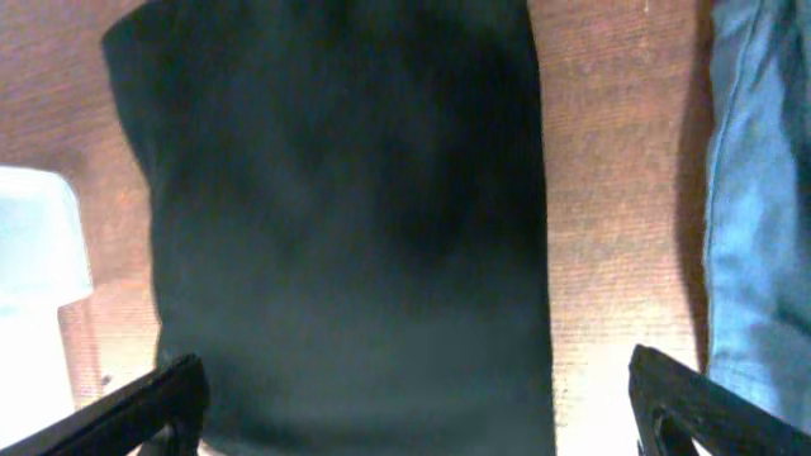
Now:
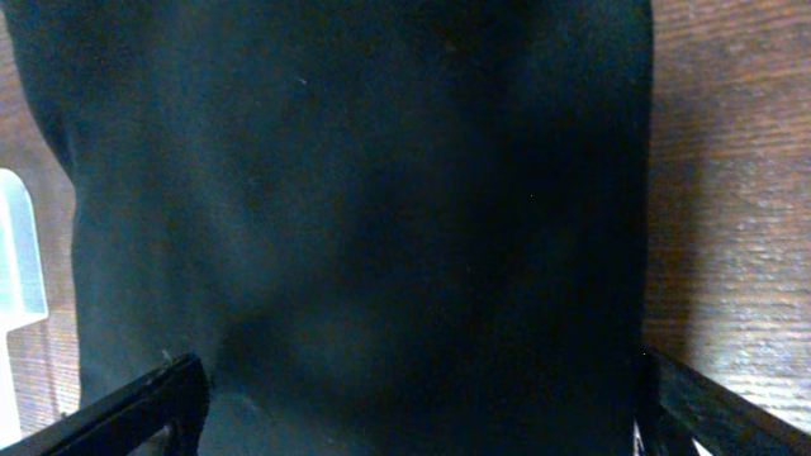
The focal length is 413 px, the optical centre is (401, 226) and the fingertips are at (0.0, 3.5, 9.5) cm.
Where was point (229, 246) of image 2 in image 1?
[287, 208]
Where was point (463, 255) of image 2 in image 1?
[438, 201]
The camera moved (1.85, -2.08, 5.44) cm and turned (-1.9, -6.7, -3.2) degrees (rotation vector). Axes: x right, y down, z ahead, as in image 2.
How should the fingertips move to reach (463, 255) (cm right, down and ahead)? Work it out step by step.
Same point in image 1: (438, 201)
Lens distortion: small
With the camera's turn undone = (438, 201) rotated by (1.9, 6.7, 3.2) degrees = (489, 190)
Parallax in y = 190 - 255 = -65 px
Pixels from centre = 190 - 226 = -36 px
Depth = (focal length × move down - pixels from centre × move ahead) / parallax = (413 × (-2.08) - (-36) × 5.44) / (-65) = (-859.04 - (-195.84)) / (-65) = -663.2 / (-65) = 10.2 cm
Right of the camera = (x - centre x) × depth / focal length = (463 - 401) × 10.2 / 413 = 1.5 cm
Down from the camera = (y - centre y) × depth / focal length = (255 - 226) × 10.2 / 413 = 0.7 cm
From the fingertips = (right, down, depth) - fingertips = (1.5, 0.7, 10.2) - (0.0, 3.5, 9.5) = (1.5, -2.8, 0.7) cm
Is that point where the fingertips would close? no
